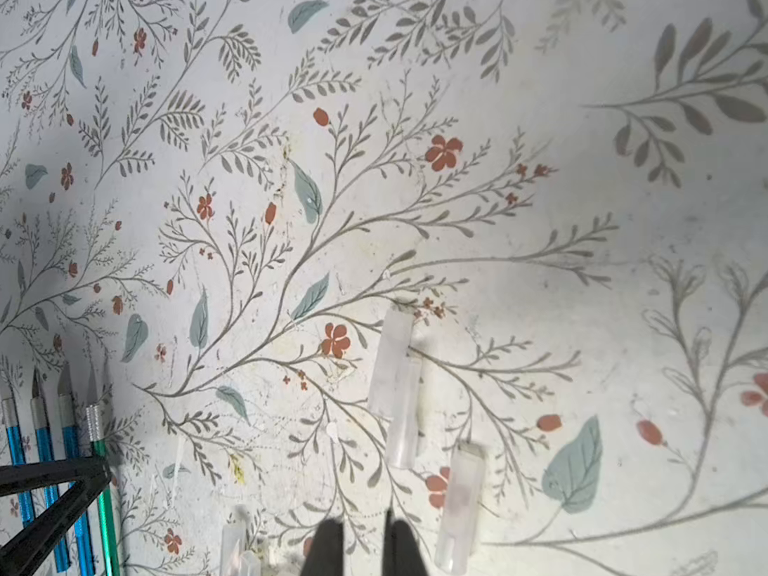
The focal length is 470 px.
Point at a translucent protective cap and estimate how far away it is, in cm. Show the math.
Location: (469, 457)
Endpoints: (449, 572), (472, 444)
Apparent size = √((472 - 449)² + (572 - 444)²) = 130 px
Actual size ≈ 4.9 cm
Distance from the camera = focal length × actual size / apparent size = 470 × 4.9 / 130 = 17.7 cm
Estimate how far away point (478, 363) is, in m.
0.181
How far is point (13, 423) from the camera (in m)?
0.365
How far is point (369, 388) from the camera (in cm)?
20.7
